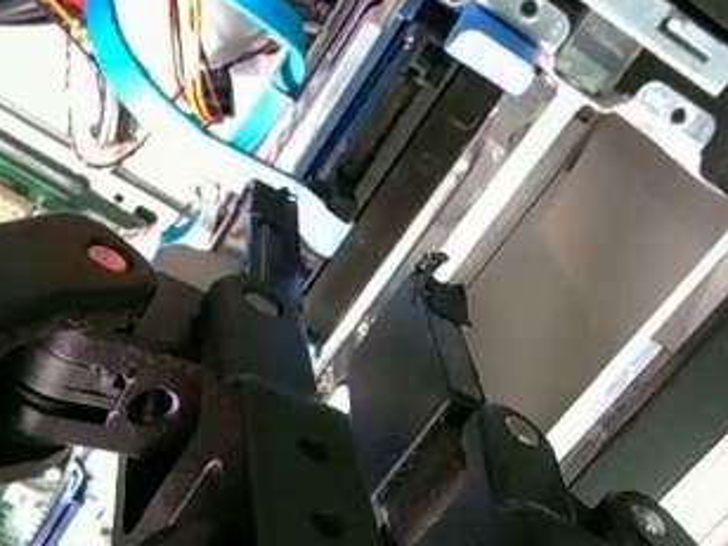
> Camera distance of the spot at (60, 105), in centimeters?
33.1 centimeters
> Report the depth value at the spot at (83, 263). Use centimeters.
10.4 centimeters
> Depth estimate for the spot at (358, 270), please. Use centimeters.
20.2 centimeters
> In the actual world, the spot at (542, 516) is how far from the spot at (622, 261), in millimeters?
152 millimeters
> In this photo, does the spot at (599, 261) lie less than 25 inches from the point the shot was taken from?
yes
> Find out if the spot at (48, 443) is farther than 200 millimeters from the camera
no
